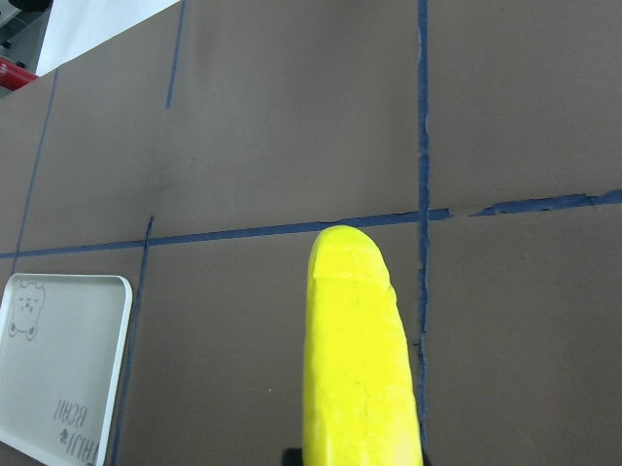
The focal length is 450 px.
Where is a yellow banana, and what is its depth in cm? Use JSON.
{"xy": [360, 410], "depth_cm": 12.0}
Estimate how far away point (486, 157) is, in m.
0.383
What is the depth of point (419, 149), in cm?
42.1
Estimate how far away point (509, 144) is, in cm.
37.5
